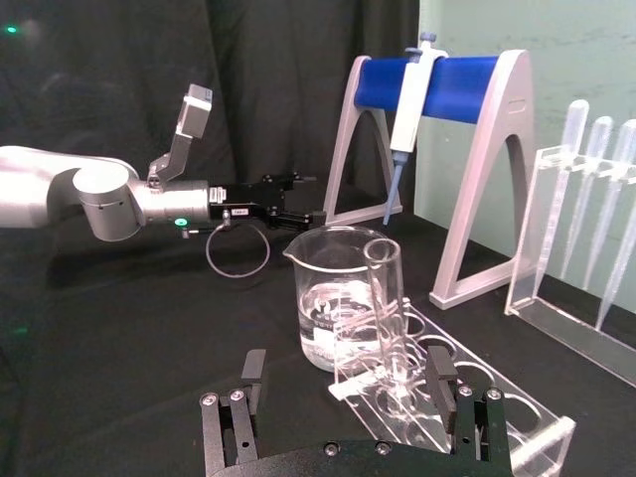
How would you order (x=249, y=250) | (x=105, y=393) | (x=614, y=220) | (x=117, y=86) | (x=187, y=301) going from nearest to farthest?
(x=105, y=393), (x=187, y=301), (x=249, y=250), (x=614, y=220), (x=117, y=86)

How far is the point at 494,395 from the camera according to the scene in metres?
0.137

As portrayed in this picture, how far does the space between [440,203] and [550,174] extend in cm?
70.4

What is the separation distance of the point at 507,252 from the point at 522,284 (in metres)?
0.531

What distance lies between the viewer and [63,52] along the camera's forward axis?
704 millimetres

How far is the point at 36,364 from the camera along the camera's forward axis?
1.341 ft

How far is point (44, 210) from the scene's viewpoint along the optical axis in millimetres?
450

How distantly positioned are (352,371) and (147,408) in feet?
0.620

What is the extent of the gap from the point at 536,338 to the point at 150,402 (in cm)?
39.1

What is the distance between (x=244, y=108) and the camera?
896 millimetres

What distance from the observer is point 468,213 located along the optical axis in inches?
16.65

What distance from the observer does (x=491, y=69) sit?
39.9 centimetres

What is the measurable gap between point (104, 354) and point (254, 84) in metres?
0.669

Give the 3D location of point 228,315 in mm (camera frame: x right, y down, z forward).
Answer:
(-107, 91, 469)

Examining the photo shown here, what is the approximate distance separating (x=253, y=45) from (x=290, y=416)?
2.555ft

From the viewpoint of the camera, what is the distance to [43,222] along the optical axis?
45.8cm

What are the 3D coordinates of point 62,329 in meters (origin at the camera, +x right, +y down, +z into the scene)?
(-0.302, 0.107, 0.460)

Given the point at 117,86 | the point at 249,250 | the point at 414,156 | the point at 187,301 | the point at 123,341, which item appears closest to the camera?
the point at 123,341

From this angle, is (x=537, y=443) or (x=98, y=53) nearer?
(x=537, y=443)

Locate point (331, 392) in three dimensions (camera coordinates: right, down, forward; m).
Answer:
(0.013, 0.140, 0.357)

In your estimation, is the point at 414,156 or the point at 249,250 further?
the point at 414,156

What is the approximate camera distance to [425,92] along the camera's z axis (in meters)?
0.469

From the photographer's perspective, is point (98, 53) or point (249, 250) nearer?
point (249, 250)
